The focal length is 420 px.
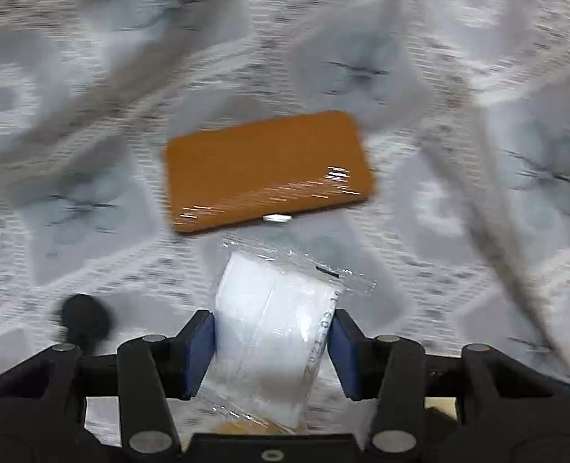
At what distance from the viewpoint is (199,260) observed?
0.918 ft

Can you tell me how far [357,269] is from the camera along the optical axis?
0.899ft

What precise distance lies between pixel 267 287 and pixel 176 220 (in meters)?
0.16

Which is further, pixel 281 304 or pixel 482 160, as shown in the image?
pixel 482 160

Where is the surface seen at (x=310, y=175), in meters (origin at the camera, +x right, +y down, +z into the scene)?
(0.018, -0.040, 0.293)

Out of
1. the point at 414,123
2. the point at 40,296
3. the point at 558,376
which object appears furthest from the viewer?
the point at 414,123

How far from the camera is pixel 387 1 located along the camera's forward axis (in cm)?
26.6

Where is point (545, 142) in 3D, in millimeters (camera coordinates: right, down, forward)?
(177, -59, 235)

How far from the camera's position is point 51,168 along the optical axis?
26.6 centimetres

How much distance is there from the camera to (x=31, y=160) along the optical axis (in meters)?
0.25

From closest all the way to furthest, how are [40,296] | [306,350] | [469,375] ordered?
[469,375]
[306,350]
[40,296]

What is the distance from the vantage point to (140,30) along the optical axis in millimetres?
229

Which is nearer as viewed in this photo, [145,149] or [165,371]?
[165,371]

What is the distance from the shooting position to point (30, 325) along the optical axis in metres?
0.25

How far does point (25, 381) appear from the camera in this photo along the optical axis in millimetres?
72

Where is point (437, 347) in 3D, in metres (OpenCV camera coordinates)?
(0.096, 0.073, 0.241)

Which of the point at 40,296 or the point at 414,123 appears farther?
the point at 414,123

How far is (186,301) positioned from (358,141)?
17.0 cm

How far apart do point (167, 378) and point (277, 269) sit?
6.0 cm

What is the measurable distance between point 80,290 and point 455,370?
25.6 cm

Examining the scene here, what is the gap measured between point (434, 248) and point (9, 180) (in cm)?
31.4

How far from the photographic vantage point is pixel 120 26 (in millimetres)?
222

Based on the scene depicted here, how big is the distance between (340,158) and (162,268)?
0.490ft
